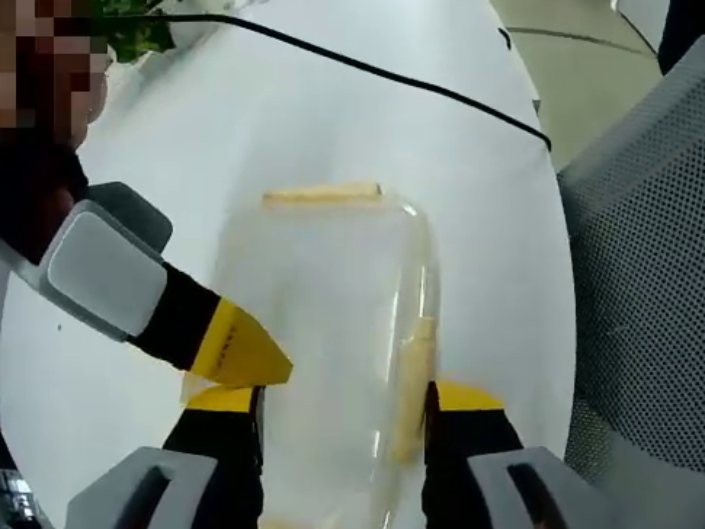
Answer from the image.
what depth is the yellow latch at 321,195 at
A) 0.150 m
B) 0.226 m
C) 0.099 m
B
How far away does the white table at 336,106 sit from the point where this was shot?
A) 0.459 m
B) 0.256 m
B
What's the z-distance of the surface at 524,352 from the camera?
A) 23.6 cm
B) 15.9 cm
B
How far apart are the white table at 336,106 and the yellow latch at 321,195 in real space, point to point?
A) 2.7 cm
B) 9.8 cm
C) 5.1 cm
B
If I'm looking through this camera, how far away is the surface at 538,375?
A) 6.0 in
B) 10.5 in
A
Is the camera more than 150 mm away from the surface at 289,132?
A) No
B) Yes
B
